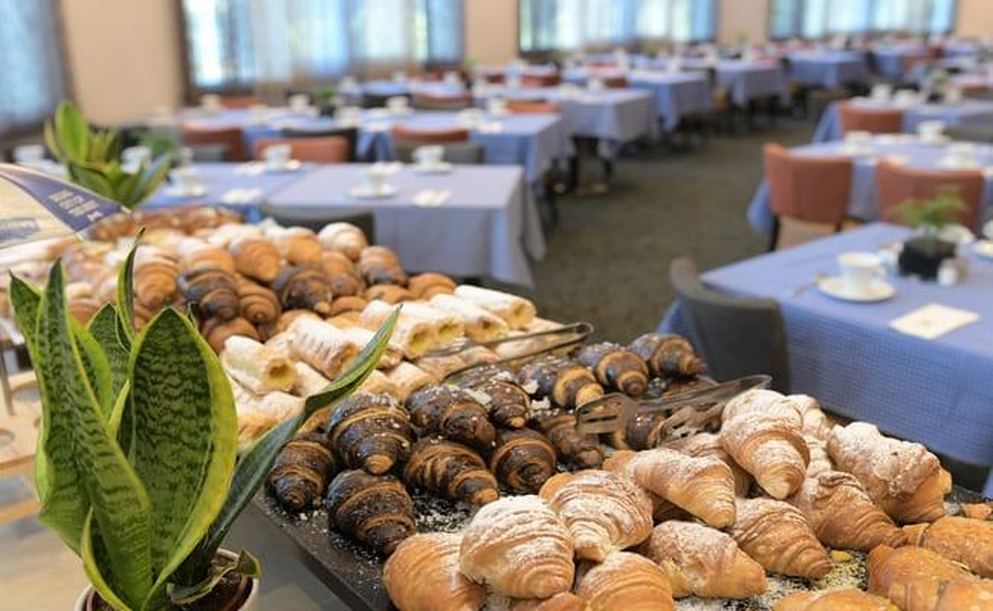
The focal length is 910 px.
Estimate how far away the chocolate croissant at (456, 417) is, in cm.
104.0
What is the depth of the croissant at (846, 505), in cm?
87.9
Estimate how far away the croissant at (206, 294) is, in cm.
148.1
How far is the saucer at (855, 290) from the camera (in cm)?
202.5
